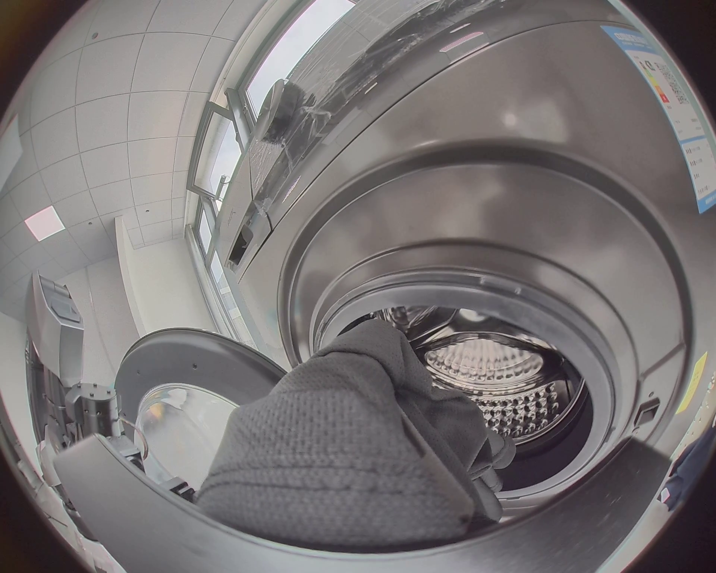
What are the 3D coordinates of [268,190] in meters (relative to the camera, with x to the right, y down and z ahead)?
(-0.085, -0.090, 0.163)

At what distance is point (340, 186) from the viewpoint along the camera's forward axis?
122 millimetres

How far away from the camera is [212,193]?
2159 millimetres

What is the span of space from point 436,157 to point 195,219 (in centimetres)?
436.3

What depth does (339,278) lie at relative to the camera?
6.65 inches

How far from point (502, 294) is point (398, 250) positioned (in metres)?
0.069

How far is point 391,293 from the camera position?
132mm

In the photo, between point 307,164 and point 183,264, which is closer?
point 307,164

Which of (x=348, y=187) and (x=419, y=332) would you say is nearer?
(x=348, y=187)

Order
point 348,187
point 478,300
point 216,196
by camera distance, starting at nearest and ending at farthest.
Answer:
point 478,300, point 348,187, point 216,196

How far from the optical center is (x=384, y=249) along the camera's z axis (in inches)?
5.19

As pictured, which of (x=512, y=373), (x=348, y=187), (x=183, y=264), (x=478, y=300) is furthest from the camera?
(x=183, y=264)

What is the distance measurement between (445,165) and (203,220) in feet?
12.780

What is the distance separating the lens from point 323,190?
0.131 meters

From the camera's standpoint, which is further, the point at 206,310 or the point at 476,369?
the point at 206,310

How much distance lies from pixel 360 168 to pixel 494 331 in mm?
407

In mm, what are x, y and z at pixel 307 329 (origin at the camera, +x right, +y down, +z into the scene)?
(-62, 54, 231)

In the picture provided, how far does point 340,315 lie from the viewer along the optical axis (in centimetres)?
17.4

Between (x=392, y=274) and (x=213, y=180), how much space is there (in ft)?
10.151

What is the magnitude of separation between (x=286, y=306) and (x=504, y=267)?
0.227 metres

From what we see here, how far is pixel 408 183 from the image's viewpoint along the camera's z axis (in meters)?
0.101

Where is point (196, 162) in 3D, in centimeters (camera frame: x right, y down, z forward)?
(-202.4, -153.6, 170.6)

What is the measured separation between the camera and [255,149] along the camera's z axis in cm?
17.2
